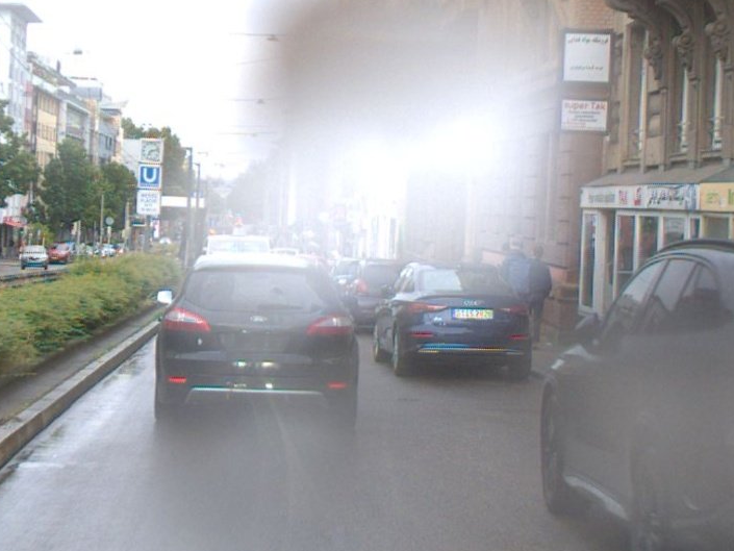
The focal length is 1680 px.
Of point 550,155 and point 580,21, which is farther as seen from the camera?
point 550,155

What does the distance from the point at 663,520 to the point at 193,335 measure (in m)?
6.72

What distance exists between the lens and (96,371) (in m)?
18.2

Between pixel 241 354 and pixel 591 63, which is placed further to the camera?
pixel 591 63

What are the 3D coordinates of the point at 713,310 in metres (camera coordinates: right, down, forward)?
(1.47, 0.14, 7.36)

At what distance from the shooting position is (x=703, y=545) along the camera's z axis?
7.27 meters

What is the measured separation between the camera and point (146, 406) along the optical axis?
50.2 feet

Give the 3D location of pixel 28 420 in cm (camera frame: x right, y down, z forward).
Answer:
(-257, 105, 1262)

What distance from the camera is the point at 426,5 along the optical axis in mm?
51627

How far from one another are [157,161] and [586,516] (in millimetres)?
45882

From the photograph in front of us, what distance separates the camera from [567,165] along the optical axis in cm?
3100

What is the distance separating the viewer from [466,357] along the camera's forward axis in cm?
2152

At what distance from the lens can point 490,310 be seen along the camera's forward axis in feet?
70.4

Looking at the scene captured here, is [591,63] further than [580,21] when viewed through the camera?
No

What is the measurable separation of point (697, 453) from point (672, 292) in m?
1.36

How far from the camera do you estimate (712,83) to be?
22.4 meters

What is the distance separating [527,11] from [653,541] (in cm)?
2705

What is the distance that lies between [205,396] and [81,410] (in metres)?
1.08

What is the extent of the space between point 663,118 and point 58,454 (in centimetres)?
1459

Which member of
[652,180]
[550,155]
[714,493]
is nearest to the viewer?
[714,493]

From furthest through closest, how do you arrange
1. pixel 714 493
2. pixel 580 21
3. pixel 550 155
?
pixel 550 155
pixel 580 21
pixel 714 493

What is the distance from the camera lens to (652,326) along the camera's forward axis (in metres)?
8.46

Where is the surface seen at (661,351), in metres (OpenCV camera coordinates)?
(1.34, 0.33, 7.89)
